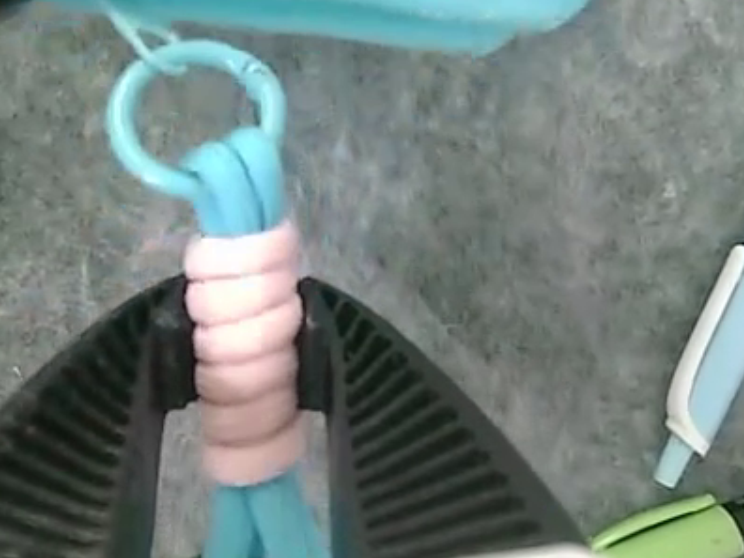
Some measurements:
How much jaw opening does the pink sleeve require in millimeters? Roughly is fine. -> 15
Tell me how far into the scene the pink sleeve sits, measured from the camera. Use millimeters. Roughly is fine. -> 122
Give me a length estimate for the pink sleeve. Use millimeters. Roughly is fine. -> 35
